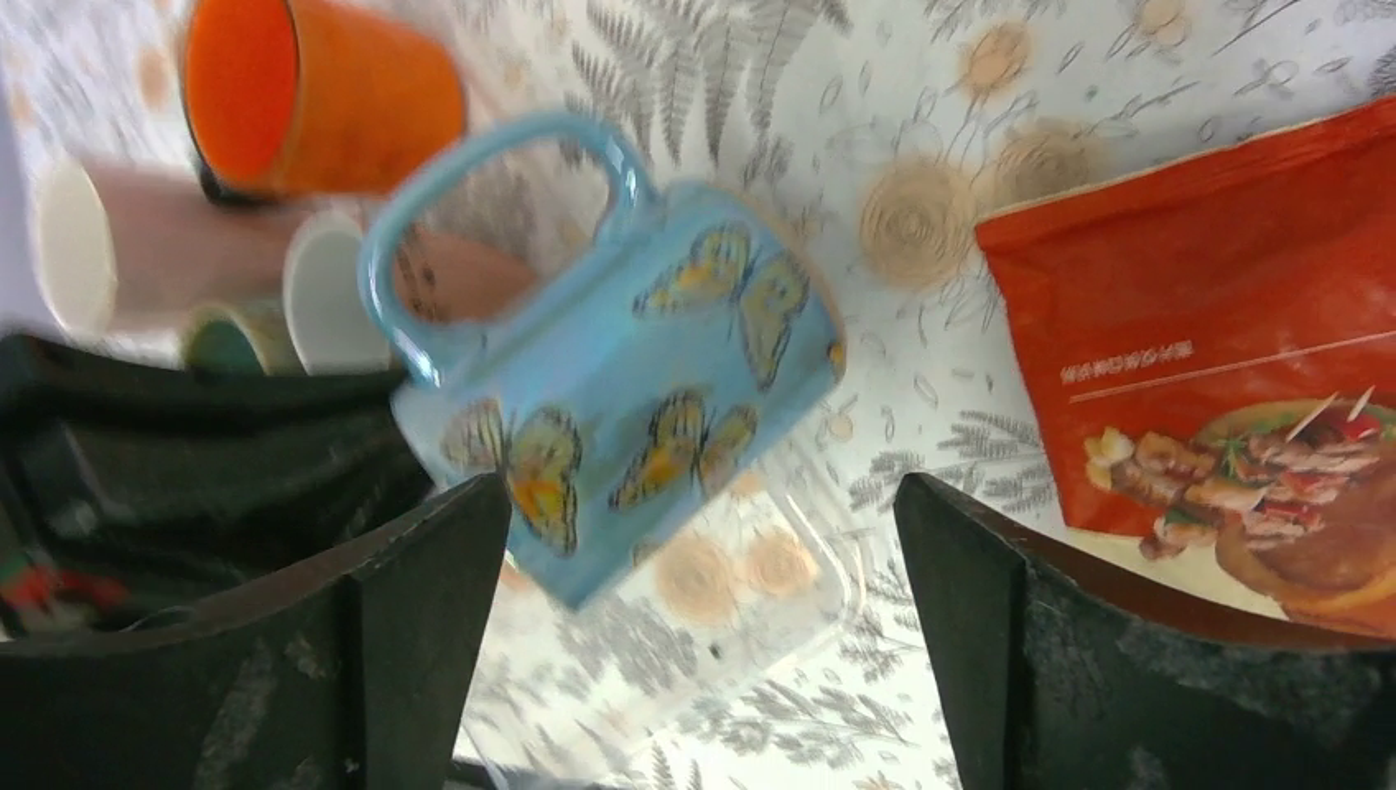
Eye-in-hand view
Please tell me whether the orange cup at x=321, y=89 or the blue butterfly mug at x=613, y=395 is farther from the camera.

That would be the orange cup.

